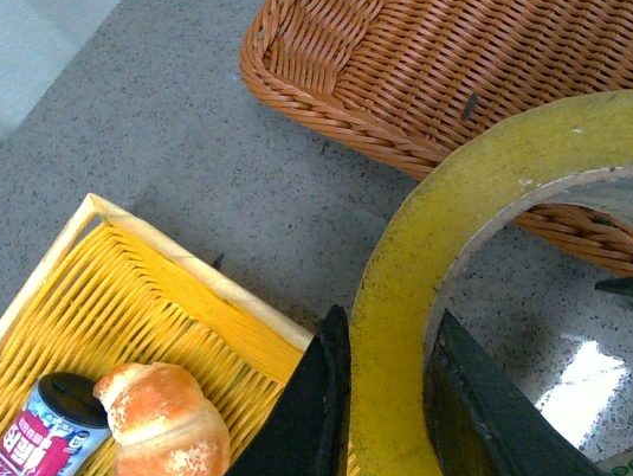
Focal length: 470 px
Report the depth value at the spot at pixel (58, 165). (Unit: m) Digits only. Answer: 0.351
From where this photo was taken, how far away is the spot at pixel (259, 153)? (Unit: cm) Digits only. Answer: 30.8
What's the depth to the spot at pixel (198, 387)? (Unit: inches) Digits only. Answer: 9.7
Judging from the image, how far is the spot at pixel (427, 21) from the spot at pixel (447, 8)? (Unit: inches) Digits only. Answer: 0.6
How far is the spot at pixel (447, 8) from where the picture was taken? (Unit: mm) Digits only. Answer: 283
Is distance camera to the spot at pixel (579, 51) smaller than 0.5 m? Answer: yep
